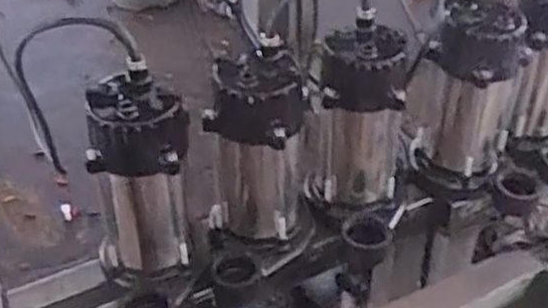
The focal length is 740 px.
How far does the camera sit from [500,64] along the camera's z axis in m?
0.780

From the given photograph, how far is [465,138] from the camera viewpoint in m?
0.834

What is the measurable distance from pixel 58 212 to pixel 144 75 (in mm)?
266

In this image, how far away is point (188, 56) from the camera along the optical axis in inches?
45.83

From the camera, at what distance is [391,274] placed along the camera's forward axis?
98.3 cm

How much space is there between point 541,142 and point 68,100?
630 millimetres

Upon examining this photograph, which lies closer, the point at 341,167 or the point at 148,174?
the point at 148,174

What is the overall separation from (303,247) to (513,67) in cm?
30.1

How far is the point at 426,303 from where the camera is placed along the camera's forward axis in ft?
2.561

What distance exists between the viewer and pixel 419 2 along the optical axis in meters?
1.292

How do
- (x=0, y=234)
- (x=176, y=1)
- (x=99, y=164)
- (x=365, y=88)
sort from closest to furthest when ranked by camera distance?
(x=99, y=164) < (x=365, y=88) < (x=0, y=234) < (x=176, y=1)

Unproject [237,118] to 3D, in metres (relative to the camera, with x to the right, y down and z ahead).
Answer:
(-0.036, -0.035, 0.728)

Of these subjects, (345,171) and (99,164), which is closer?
(99,164)

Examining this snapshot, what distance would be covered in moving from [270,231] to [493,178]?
287 millimetres

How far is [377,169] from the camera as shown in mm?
829

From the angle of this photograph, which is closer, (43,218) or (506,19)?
(506,19)

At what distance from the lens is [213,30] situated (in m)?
1.202

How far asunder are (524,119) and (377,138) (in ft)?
0.756

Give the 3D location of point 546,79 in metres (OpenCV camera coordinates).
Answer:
(0.328, -0.089, 0.882)

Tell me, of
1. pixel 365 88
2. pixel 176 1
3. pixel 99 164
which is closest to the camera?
pixel 99 164

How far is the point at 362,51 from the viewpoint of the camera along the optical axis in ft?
2.387

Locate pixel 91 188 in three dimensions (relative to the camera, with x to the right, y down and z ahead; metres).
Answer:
(-0.220, 0.041, 0.895)

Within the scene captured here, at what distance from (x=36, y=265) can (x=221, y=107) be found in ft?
0.945
